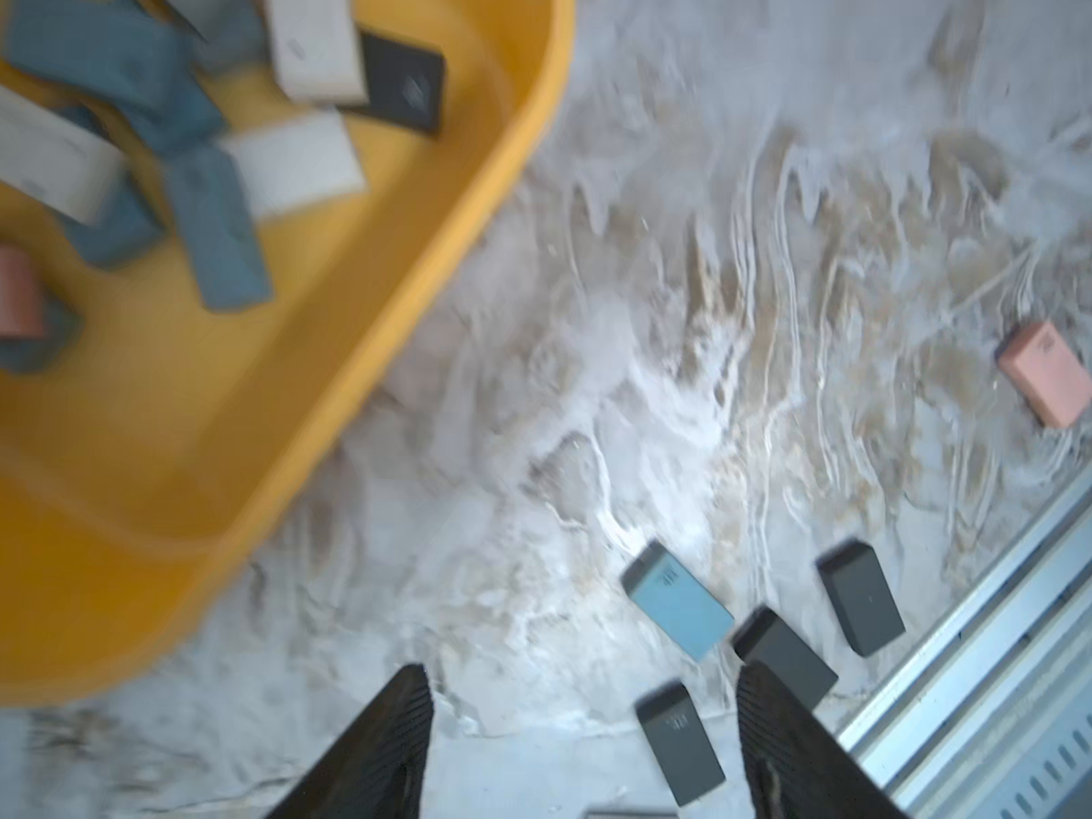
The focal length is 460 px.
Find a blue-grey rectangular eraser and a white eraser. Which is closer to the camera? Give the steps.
Blue-grey rectangular eraser: pixel (77, 41), depth ≈ 13.9 cm
White eraser: pixel (297, 159), depth ≈ 15.9 cm
Compare the depths: 13.9 < 15.9
Answer: blue-grey rectangular eraser
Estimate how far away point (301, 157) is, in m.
0.16
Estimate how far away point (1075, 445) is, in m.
0.23
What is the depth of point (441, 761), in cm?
20.0
